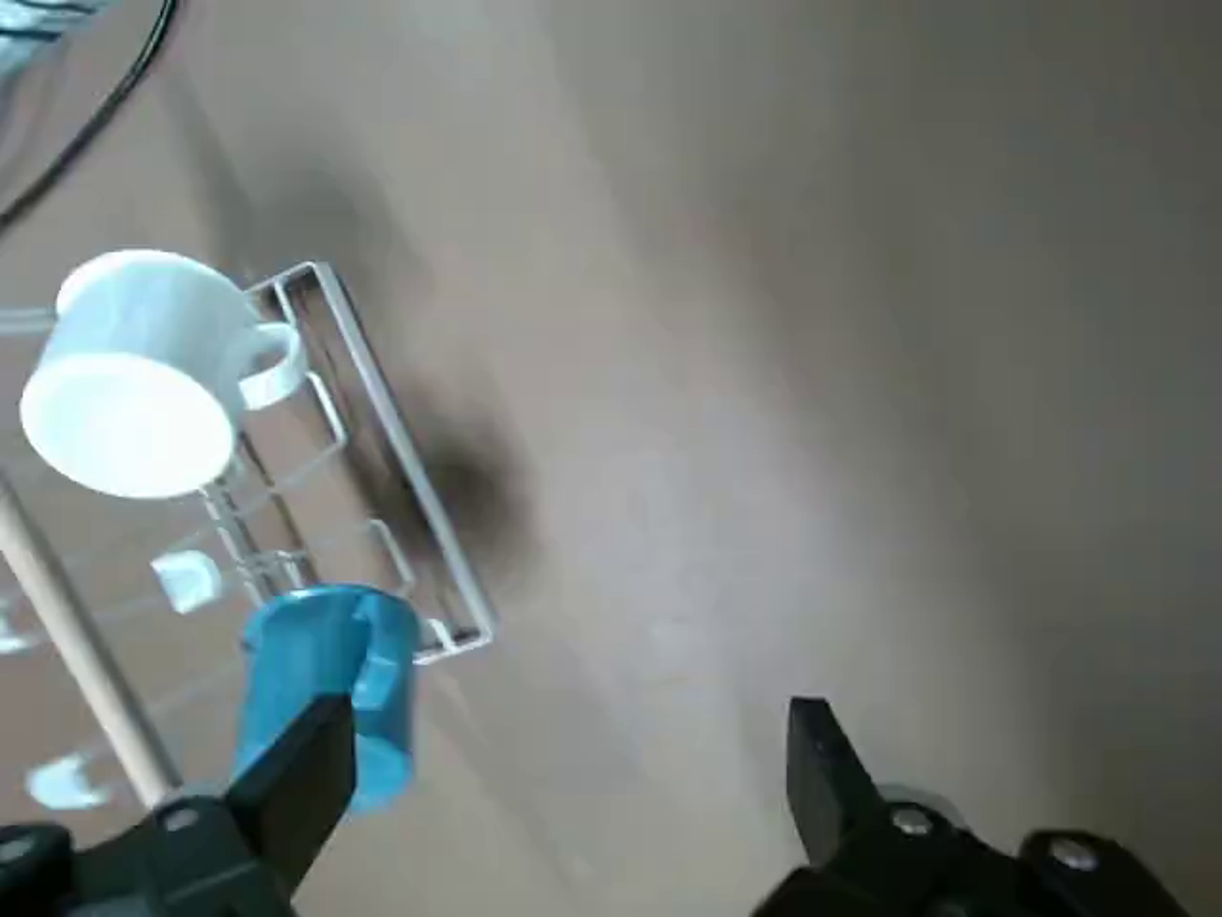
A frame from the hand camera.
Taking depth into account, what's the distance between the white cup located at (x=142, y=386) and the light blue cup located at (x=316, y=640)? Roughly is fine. 112 mm
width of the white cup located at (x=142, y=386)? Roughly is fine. 76 mm
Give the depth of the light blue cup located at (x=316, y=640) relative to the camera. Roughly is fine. 289 mm
